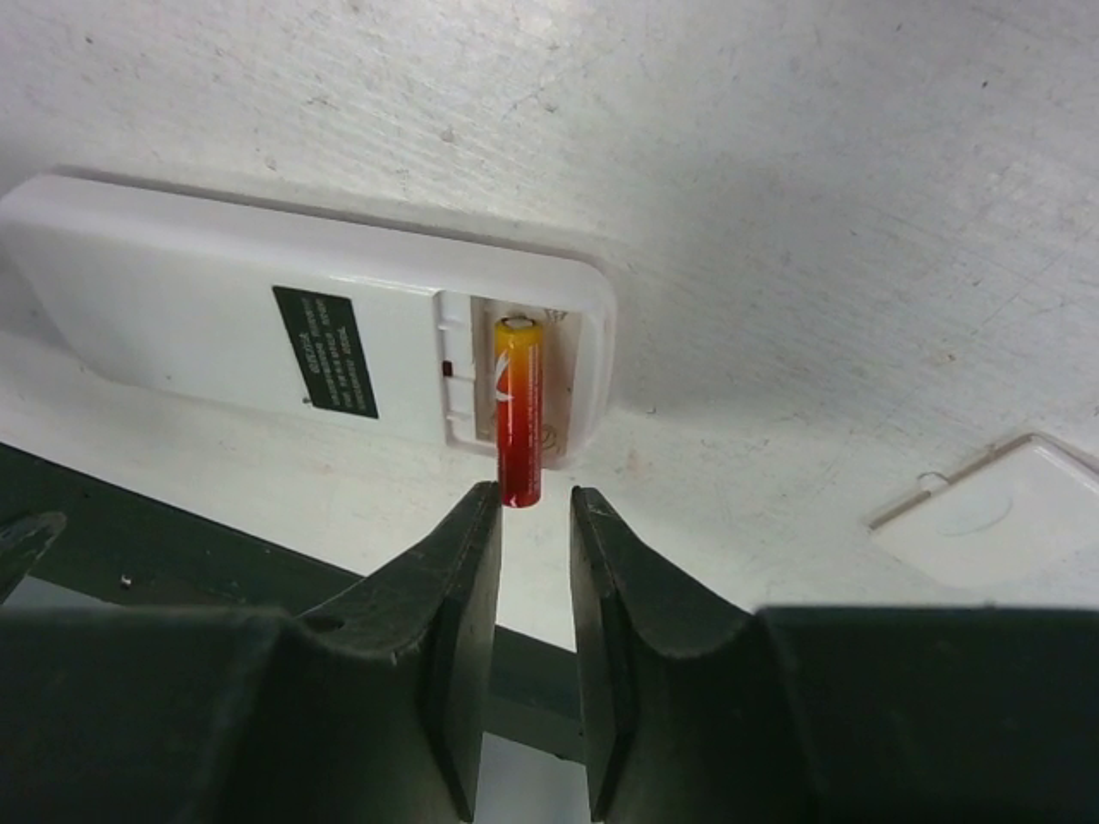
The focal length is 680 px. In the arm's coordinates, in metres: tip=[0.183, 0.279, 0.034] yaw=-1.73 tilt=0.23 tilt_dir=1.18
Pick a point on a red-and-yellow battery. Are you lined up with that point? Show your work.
Red-and-yellow battery: at (517, 347)
Where the gripper would land: (537, 477)
Error right in the picture: about -0.005 m
Error up in the picture: about 0.033 m
Picture right, in the arm's axes = (cos(yaw), sin(yaw)) = (cos(-1.73), sin(-1.73)) = (-0.159, -0.987)
Picture up, in the arm's axes = (-sin(yaw), cos(yaw)) = (0.987, -0.159)
Move = error right * picture right + error up * picture up = -0.005 * (-0.159, -0.987) + 0.033 * (0.987, -0.159) = (0.033, 0.000) m
Target = tip + move = (0.183, 0.279) + (0.033, 0.000) = (0.216, 0.279) m
Length of the move = sqrt(0.033^2 + 0.000^2) = 0.033 m
Lined up (within 0.02 m)? 0.033 >= 0.02, so no
